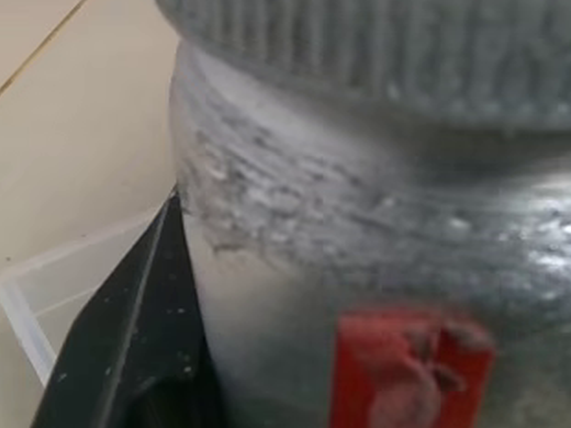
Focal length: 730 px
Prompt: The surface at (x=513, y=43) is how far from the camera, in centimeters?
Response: 4.9 centimeters.

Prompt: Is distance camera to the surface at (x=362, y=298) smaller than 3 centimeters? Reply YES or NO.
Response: NO.

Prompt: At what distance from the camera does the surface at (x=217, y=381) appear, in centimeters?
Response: 6.5 centimeters.

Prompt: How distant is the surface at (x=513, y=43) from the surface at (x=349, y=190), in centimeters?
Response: 1.6 centimeters.

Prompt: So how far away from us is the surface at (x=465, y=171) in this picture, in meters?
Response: 0.053 meters.

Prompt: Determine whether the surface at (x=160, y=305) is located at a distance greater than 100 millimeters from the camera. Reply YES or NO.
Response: NO.

